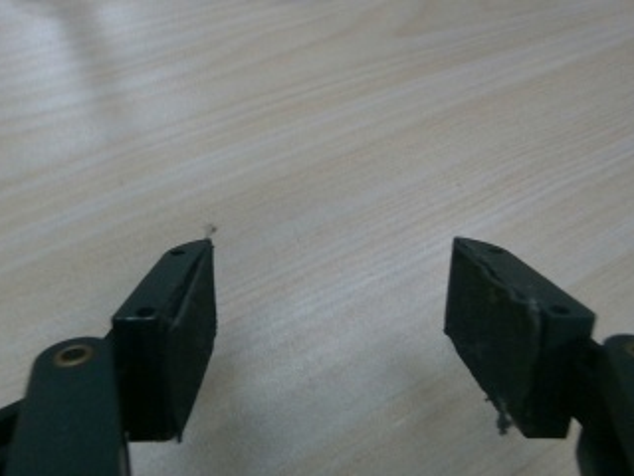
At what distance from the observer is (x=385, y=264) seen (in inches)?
5.34

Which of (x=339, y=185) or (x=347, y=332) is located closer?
(x=347, y=332)

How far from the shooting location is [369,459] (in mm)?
105

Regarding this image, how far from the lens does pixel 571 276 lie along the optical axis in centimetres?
13.9

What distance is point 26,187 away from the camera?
0.462 feet

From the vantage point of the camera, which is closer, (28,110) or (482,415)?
(482,415)

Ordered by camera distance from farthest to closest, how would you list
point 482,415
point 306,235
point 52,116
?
1. point 52,116
2. point 306,235
3. point 482,415

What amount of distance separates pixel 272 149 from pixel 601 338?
12.1 centimetres

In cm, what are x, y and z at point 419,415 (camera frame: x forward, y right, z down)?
(11.2, 2.6, 4.6)

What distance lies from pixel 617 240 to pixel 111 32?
0.727 ft

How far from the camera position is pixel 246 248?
135mm

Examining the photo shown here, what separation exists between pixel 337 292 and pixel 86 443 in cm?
8.7

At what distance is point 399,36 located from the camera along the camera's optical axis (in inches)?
8.17

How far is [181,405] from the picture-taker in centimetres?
7.2

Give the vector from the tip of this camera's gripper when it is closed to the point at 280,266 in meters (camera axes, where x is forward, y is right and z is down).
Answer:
(0.018, -0.016, 0.001)

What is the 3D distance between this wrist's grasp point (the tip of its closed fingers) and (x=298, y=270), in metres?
0.021

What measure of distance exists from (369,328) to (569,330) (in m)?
0.062

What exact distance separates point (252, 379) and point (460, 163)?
0.356 feet

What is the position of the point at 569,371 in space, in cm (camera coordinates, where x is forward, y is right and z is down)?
(6.9, 4.0, 2.1)

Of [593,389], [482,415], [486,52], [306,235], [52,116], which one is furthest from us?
[486,52]

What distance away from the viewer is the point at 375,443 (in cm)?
10.7

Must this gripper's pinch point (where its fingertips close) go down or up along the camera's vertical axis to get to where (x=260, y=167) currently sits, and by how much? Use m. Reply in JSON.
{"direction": "up", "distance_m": 0.033}

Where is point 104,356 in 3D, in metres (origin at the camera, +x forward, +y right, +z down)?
(0.063, -0.032, 0.018)

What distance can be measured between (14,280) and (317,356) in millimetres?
91

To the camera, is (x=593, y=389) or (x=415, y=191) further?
(x=415, y=191)

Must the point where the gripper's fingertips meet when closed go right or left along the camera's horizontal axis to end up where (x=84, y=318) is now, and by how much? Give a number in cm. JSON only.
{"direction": "left", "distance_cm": 7.0}

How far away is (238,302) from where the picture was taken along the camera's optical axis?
12.4 centimetres
